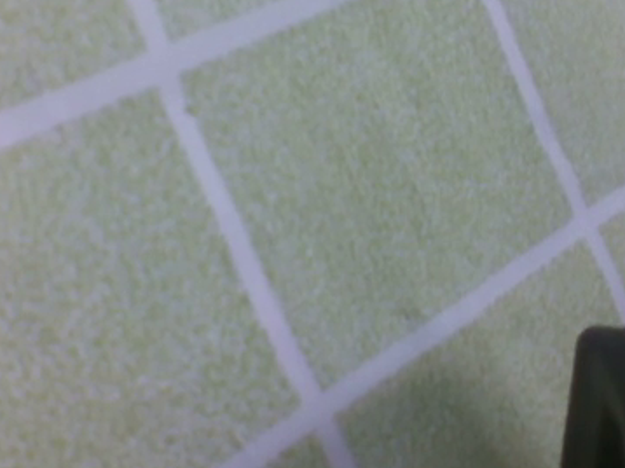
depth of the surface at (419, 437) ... 0.119 metres.
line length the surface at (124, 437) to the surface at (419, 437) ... 0.035 metres.
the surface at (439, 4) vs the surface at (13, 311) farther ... The surface at (439, 4).
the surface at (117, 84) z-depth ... 0.103 metres.
